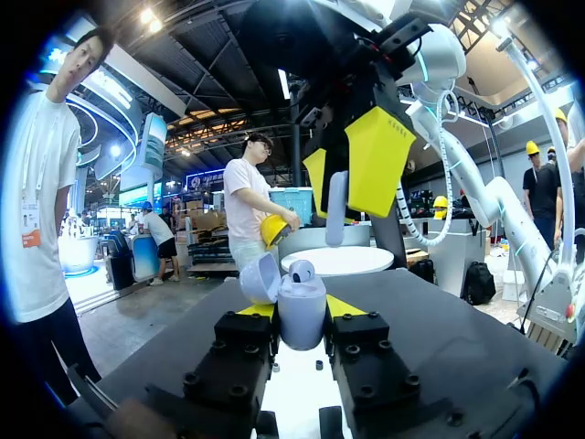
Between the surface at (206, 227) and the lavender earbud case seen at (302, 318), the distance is 3.5 metres.
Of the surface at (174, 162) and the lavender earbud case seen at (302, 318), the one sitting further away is the surface at (174, 162).
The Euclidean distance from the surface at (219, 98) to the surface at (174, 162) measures 3.0 metres.
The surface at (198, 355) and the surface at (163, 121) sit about 4.1 metres from each other.
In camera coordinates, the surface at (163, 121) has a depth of 2.6 metres.
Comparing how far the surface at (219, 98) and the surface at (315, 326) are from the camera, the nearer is the surface at (315, 326).
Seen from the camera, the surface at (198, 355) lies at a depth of 0.2 metres.
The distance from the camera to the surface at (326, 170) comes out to 0.1 metres.
